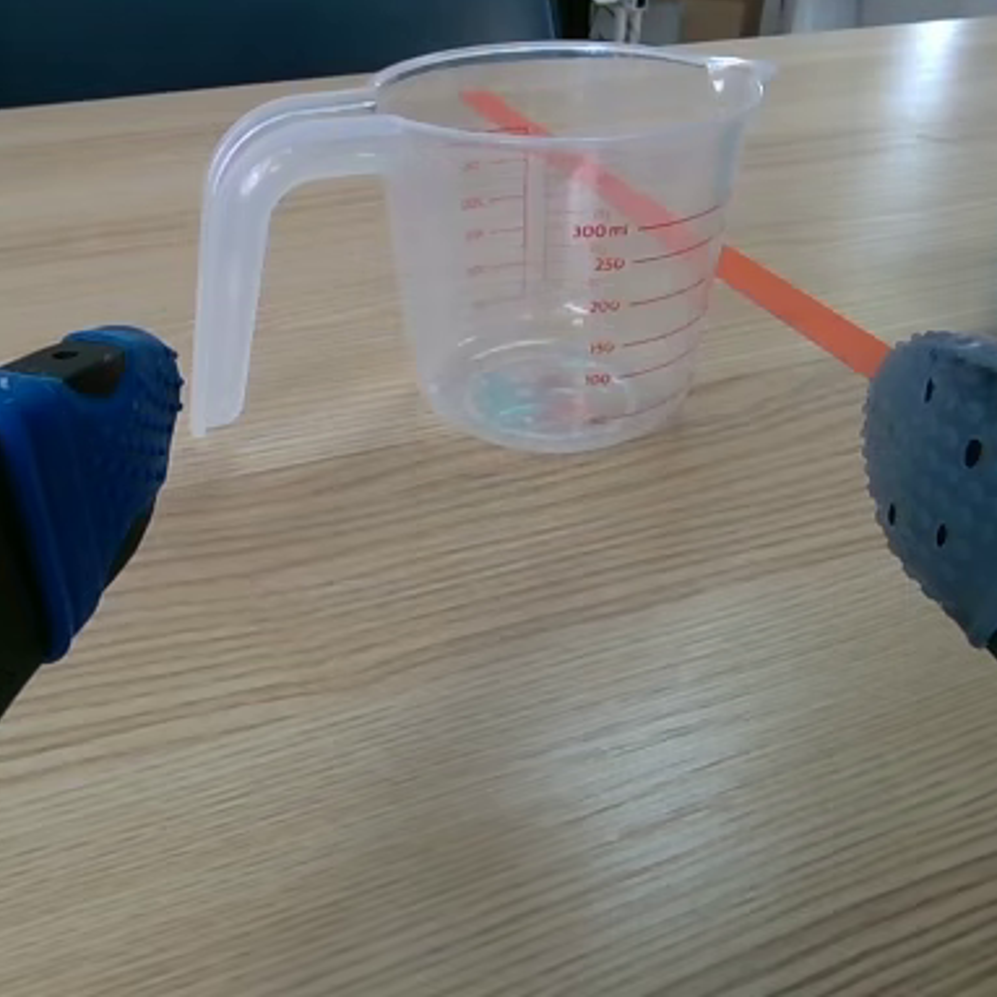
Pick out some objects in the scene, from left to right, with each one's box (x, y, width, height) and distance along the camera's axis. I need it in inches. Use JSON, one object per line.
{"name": "clear plastic measuring cup", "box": [190, 44, 575, 409], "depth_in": 8.5}
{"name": "orange strip", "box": [461, 91, 429, 289], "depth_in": 12.0}

